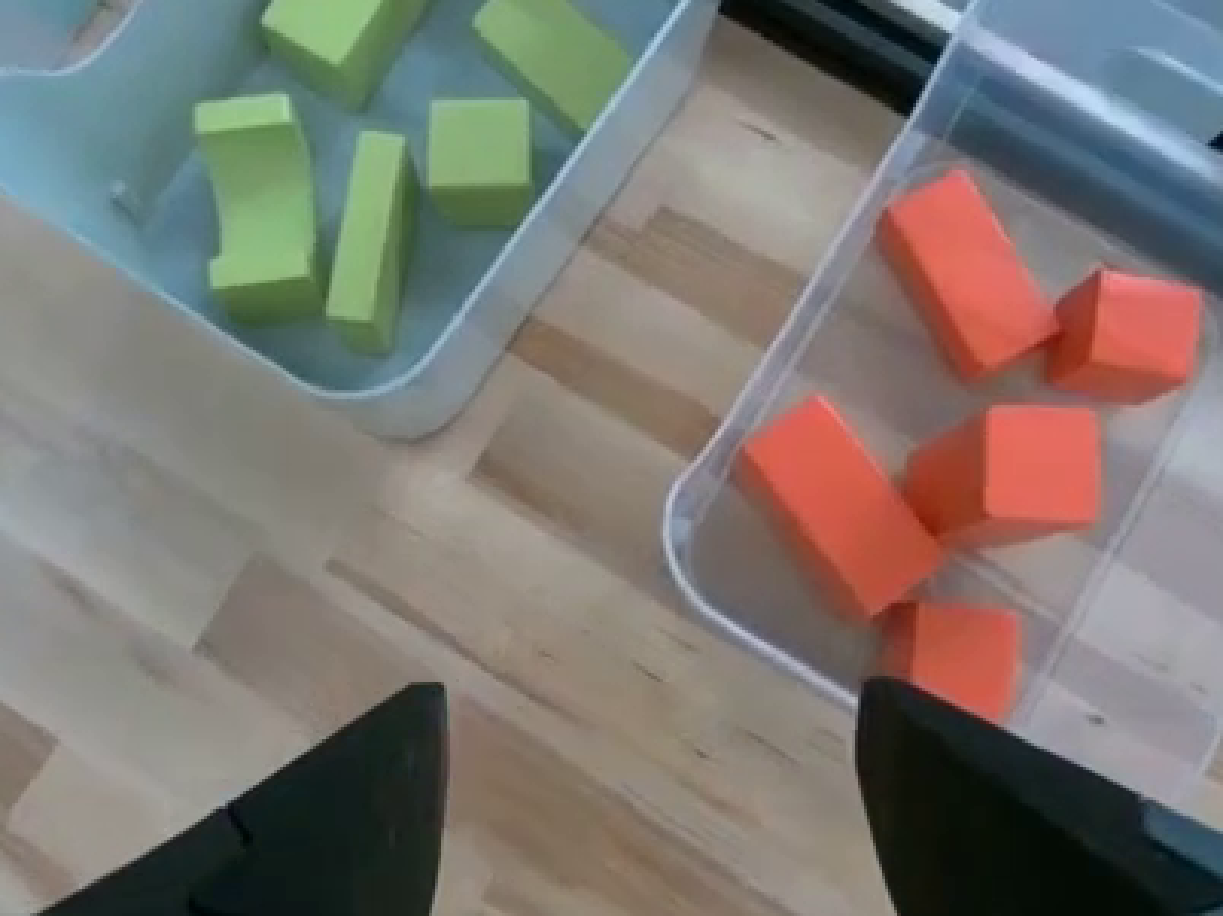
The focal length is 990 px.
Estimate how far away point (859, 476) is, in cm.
28.1
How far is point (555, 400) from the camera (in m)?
0.323
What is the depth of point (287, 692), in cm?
30.8
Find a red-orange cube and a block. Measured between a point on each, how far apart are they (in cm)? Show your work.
Red-orange cube: at (1133, 318), depth ≈ 29.0 cm
Block: at (968, 287), depth ≈ 30.5 cm
Offset across the image ≈ 4.5 cm
Depth offset = 30.5 − 29.0 = 1.5 cm
Distance = √(offset across the image² + depth offset²) = √(4.5² + 1.5²) = 4.7 cm
